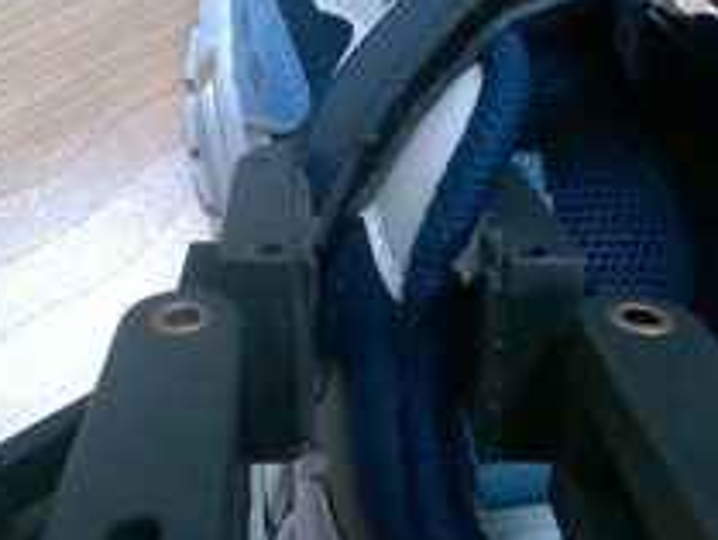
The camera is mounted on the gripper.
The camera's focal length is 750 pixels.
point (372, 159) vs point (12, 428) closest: point (372, 159)
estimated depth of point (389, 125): 8.0 centimeters
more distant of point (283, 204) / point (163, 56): point (163, 56)
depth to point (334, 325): 9.2 centimeters
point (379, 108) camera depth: 7.9 centimeters
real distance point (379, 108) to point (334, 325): 2.8 centimeters
